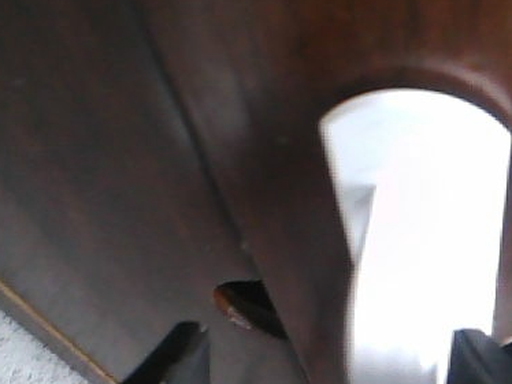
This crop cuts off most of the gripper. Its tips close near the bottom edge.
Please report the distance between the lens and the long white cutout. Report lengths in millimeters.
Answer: 114 millimeters
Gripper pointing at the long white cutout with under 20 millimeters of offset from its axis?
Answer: no
